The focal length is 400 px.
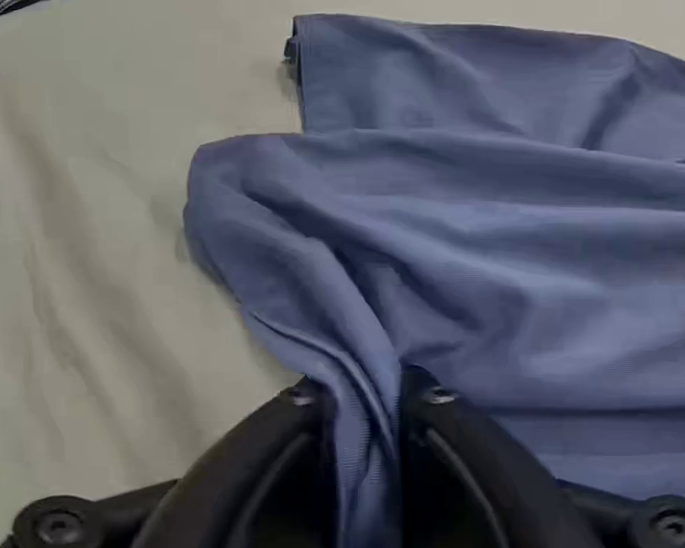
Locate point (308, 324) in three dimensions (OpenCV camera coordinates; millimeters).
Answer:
(-13, 20, 156)

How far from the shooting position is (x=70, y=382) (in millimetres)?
133

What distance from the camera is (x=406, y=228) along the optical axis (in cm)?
16.9

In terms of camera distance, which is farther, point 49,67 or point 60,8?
point 60,8

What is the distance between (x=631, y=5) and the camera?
0.313m

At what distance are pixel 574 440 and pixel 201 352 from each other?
14.4 cm

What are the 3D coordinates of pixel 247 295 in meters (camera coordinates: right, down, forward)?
(-0.039, 0.010, 0.163)

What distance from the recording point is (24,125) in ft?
0.750

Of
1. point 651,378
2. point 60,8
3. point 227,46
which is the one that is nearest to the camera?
point 651,378

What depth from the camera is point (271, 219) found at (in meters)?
0.178

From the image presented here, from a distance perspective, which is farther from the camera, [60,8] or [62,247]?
[60,8]

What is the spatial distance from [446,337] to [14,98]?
39.7 centimetres

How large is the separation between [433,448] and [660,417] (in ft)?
0.352

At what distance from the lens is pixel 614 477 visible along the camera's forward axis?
119mm

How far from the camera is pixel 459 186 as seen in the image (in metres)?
0.186

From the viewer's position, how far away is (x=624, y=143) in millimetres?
200

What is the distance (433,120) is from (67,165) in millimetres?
218

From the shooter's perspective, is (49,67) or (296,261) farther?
(49,67)

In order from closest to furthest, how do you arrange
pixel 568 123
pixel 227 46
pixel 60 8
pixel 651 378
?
pixel 651 378, pixel 568 123, pixel 227 46, pixel 60 8

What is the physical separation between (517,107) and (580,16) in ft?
0.680

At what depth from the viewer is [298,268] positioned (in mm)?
162

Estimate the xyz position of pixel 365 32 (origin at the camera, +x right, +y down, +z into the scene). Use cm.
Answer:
(1.3, -14.4, 20.7)

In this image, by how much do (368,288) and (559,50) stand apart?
230mm
